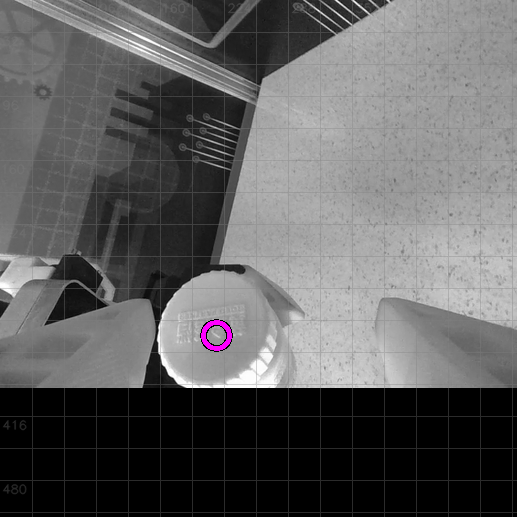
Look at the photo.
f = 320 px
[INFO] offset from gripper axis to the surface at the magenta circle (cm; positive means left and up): (2, -2)
